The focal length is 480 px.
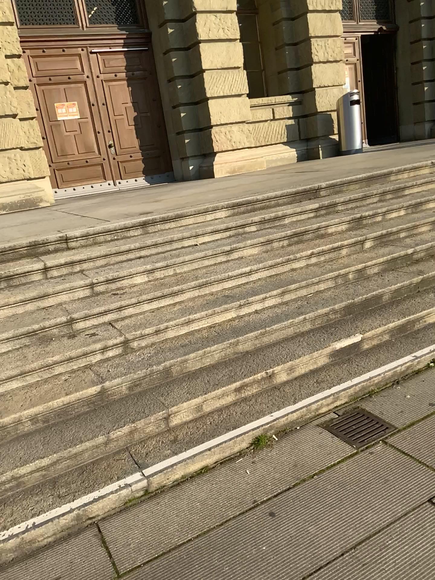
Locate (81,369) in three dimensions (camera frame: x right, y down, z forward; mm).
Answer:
(-831, 528, 2959)

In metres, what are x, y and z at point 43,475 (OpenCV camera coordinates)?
(-0.87, 0.96, 2.40)

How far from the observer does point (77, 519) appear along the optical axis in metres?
2.25

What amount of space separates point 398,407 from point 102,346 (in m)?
1.87

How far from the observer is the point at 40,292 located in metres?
3.46

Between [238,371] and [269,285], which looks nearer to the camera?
[238,371]

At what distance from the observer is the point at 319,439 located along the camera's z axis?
2.64 metres

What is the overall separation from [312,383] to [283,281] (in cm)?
110

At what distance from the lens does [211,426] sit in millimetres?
2709

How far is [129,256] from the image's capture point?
3.98 meters

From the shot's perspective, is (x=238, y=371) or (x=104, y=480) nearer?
(x=104, y=480)

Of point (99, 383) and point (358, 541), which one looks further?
point (99, 383)

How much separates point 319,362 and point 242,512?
1243 mm

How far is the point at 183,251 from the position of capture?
4.11m

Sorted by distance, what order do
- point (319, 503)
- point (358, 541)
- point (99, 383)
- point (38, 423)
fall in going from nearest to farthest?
point (358, 541) → point (319, 503) → point (38, 423) → point (99, 383)

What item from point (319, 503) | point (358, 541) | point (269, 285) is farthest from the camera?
point (269, 285)

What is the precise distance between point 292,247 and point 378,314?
1049 millimetres

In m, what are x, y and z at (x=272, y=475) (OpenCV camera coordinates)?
(0.28, 0.96, 2.40)

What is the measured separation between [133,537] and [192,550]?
291 mm

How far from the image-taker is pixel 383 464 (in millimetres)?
2354

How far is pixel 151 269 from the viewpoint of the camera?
386 cm

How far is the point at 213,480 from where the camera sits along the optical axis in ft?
7.96

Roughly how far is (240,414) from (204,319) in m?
0.84
